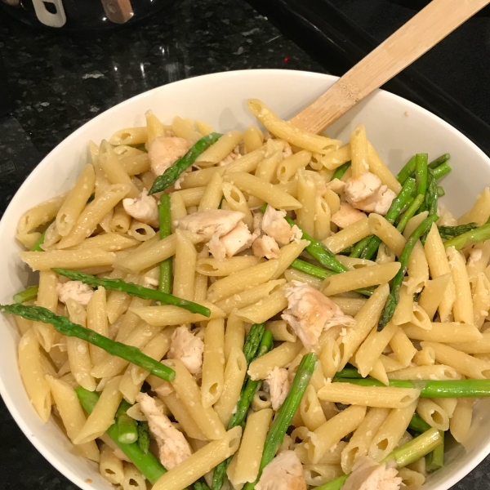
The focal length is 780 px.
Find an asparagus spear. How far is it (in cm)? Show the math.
Pixel: (134, 291)
Opposite edges: (52, 269), (209, 310)
Size in the image = √((209 − 52)² + (310 − 269)²) = 162 px
Actual size ≈ 8.6 cm
Distance = focal length × actual size ÷ size in the image = 780 × 8.6 ÷ 162 = 41.4 cm
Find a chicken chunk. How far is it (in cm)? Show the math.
Pixel: (164, 434)
Opposite edges: (141, 393), (180, 462)
Size in the image = √((180 − 141)² + (462 − 393)²) = 79 px
Actual size ≈ 4.0 cm
Distance = focal length × actual size ÷ size in the image = 780 × 4.0 ÷ 79 = 39.5 cm
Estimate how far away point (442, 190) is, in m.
0.475
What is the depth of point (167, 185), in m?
0.453
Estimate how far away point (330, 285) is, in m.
0.417
